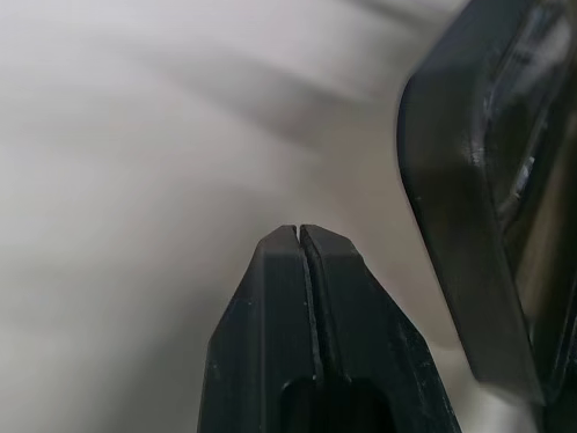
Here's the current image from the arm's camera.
please estimate depth for the surface at (454, 63)
(in mm)
Answer: 74 mm
I'm wondering how far the surface at (497, 318) is from the surface at (462, 20). (in mm)
Answer: 55 mm
What's the depth to the surface at (400, 148)? (in mm)
Answer: 72 mm
Between the surface at (509, 419) and the surface at (497, 318), which is nearer the lens?
Answer: the surface at (497, 318)
I need to know which of the surface at (490, 356) and the surface at (436, 103) is farther from the camera.
Answer: the surface at (490, 356)
What depth would a depth sensor at the camera report for the surface at (462, 20)? (in mm)
Answer: 86 mm
